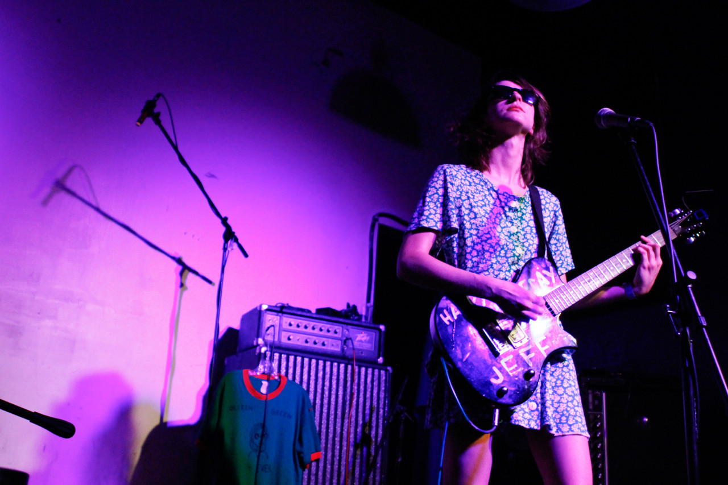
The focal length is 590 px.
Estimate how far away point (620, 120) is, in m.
2.010
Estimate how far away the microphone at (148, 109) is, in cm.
328.7
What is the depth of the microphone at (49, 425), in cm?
165.8
